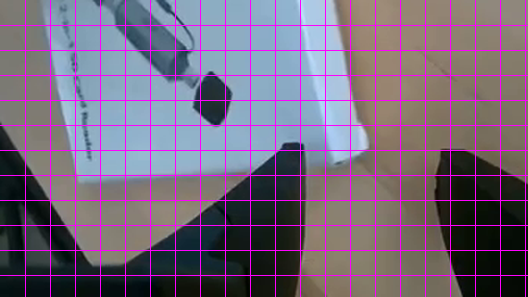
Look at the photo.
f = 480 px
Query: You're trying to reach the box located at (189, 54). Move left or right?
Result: The lateral correction needed for the box located at (189, 54) is to the left.
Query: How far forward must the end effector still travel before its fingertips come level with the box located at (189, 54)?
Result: Ignoring sideways offset, the box located at (189, 54) is ahead of the fingertips along the tool axis by 3.4 centimeters.
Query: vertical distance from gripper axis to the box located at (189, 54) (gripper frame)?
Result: To bring the jaws onto the box located at (189, 54) vertically in the wrist view, the gripper should travel 1.4 centimeters up.
